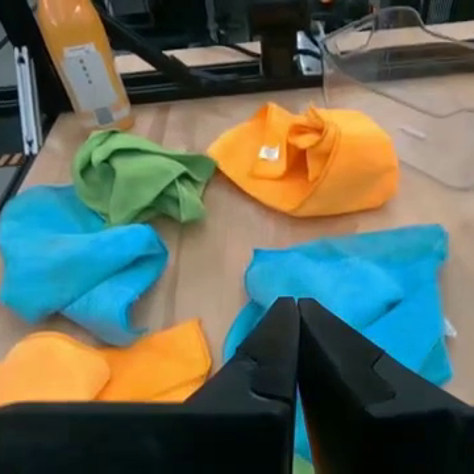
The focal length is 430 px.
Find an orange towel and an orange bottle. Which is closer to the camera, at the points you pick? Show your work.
Orange towel: pixel (311, 159), depth ≈ 45.3 cm
Orange bottle: pixel (70, 25), depth ≈ 51.2 cm
Comparison: 45.3 < 51.2
Answer: orange towel
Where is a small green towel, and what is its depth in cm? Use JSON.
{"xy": [141, 182], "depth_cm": 44.4}
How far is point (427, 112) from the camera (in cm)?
57.6
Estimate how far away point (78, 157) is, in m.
0.476
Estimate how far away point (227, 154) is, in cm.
53.5
